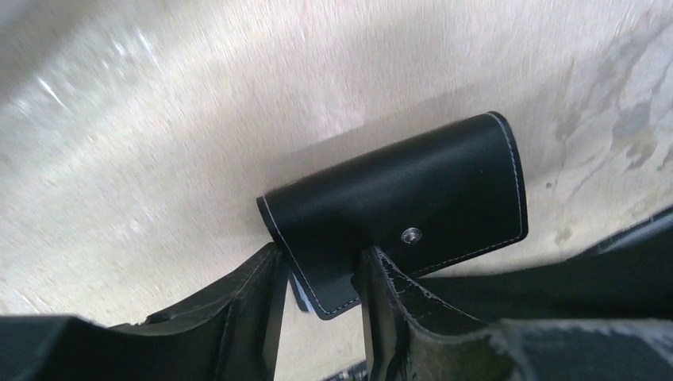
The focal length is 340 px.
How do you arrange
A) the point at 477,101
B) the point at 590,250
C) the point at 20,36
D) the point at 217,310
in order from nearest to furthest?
the point at 217,310
the point at 20,36
the point at 477,101
the point at 590,250

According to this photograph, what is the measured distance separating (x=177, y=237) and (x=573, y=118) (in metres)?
0.203

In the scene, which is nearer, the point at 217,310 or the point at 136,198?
the point at 217,310

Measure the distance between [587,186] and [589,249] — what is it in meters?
0.059

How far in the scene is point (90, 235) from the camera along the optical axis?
0.136m

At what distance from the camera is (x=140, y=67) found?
11.4cm

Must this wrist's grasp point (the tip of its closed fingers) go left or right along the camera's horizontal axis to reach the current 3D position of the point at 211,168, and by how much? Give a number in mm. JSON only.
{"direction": "left", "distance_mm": 44}

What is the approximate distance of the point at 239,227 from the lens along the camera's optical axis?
15.2cm

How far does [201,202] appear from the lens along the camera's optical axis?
142mm

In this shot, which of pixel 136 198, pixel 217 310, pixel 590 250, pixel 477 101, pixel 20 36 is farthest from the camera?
pixel 590 250

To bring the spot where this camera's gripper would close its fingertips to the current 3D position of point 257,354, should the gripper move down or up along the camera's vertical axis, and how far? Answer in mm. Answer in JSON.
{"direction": "down", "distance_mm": 20}

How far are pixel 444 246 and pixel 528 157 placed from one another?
0.077 meters

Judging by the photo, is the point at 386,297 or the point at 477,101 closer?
the point at 386,297

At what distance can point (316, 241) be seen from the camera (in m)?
0.136

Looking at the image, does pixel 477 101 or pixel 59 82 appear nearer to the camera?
pixel 59 82

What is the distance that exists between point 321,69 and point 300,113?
1.9 centimetres

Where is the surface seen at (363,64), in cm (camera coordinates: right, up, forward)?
(0.9, 5.1, 13.4)

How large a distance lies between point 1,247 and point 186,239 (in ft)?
0.212

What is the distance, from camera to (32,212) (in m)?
0.126

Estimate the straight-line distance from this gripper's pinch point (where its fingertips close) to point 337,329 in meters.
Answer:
0.079

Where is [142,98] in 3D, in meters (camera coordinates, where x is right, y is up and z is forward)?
(-0.070, 0.033, 0.118)

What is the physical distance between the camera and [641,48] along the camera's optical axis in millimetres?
167

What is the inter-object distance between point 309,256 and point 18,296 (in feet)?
0.399

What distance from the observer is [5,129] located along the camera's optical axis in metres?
0.112

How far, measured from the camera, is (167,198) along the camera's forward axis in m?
0.137

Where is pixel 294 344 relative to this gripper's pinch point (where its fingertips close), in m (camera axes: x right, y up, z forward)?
(-0.020, -0.064, 0.051)

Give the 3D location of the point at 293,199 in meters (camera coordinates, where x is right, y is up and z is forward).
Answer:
(-0.019, -0.002, 0.131)
